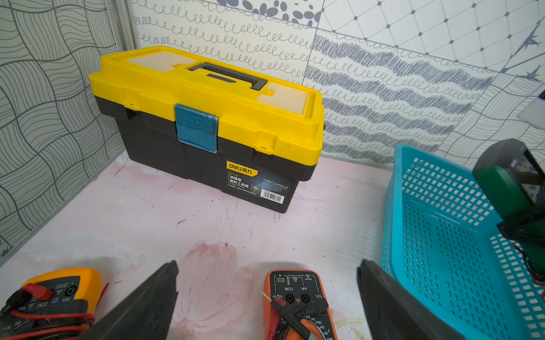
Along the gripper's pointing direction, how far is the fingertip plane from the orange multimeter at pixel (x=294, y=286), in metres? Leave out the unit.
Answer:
0.087
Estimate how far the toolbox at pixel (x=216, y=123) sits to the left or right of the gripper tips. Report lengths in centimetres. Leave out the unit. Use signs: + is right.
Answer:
-7.1
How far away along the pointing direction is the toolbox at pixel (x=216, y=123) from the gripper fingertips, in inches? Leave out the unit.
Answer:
7.7
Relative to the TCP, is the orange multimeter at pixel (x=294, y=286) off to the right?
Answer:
Yes
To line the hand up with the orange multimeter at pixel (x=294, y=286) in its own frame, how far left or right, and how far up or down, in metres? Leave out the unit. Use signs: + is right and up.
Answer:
(0.032, -0.146)
